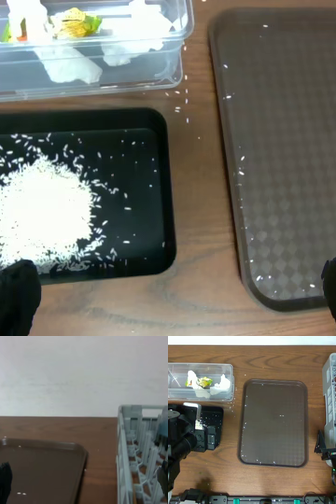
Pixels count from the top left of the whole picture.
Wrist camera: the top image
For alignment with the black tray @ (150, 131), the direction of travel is left.
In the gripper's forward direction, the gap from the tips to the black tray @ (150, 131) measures 297 mm.
